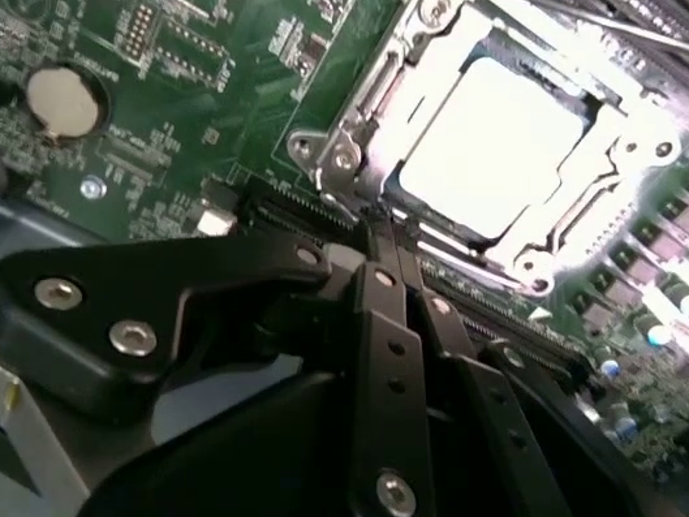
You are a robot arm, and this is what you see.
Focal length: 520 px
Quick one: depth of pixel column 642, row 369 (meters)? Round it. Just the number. 0.20
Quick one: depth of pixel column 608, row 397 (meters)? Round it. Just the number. 0.20
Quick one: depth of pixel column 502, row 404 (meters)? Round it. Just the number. 0.09
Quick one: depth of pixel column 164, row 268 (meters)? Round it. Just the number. 0.09
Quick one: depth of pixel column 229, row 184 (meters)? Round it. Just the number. 0.16
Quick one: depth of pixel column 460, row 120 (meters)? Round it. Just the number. 0.15
